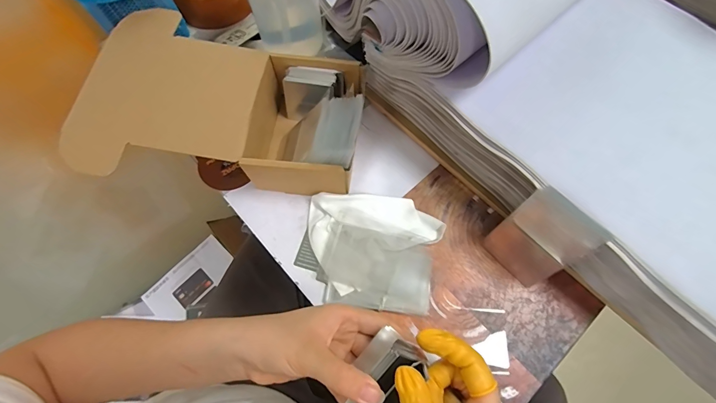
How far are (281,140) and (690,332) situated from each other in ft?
1.301

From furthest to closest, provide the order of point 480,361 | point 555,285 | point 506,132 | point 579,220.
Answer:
point 555,285 → point 506,132 → point 579,220 → point 480,361

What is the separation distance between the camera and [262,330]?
272 millimetres

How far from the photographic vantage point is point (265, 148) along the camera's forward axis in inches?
14.48

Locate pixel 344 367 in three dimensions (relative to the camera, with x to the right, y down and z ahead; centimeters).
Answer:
(-0.9, 11.2, 24.0)

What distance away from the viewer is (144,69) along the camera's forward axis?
1.088ft

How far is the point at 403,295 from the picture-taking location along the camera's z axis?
318mm

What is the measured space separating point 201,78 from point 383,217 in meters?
0.219

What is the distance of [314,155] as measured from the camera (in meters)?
0.300

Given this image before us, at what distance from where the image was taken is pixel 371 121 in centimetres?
39.4

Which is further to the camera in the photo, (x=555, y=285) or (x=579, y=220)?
(x=555, y=285)

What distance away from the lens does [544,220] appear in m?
0.284

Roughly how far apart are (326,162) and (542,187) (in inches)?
6.82

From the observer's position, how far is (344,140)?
0.284 m

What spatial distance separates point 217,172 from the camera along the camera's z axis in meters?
0.375

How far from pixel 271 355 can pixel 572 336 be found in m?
0.257

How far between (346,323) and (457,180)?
0.607 ft

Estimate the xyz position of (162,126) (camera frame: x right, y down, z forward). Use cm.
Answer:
(-17.7, -6.8, 32.2)

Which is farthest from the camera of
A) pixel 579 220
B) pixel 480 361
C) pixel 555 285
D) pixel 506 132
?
pixel 555 285

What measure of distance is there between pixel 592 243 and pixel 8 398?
0.438 metres

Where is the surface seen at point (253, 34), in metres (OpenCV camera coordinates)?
(-0.127, -0.203, 0.432)

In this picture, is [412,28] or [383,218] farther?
[383,218]

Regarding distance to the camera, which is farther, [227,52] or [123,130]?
[227,52]
